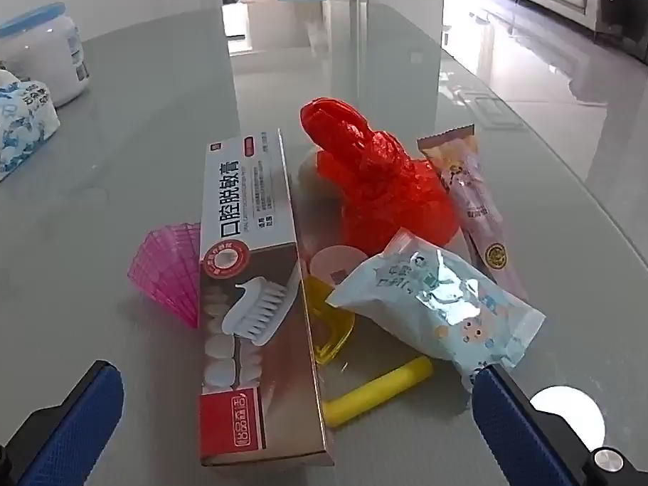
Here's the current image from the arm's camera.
how wide the toothpaste box at column 260, row 405 is? In centimeters, please. Number only.

5.0

Camera distance of the toothpaste box at column 260, row 405? In centimeters, please. Number only.

17.1

From the camera's point of view, is the foam dart at column 383, row 388 or the wipes pack at column 11, row 119 farther away?

wipes pack

